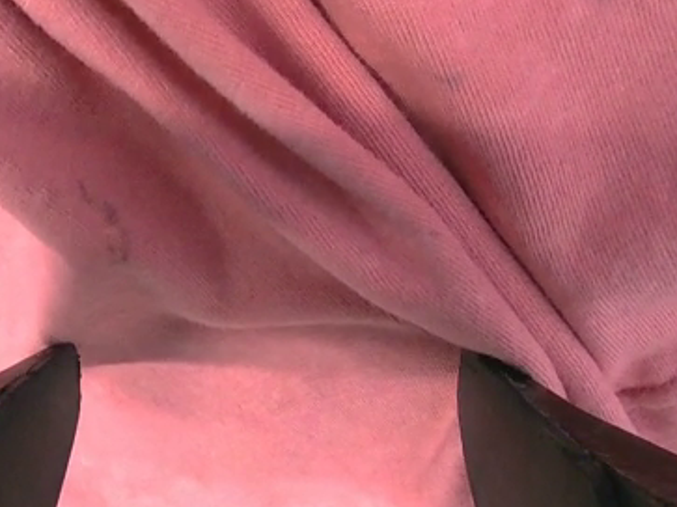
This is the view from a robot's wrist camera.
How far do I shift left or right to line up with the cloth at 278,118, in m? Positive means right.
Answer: 0.004
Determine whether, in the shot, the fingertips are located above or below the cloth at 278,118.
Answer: below
